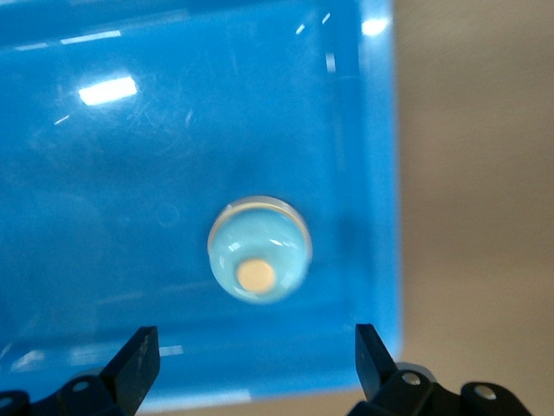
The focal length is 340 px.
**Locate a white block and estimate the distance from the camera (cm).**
Not in view

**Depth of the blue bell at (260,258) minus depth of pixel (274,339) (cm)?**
-5.9

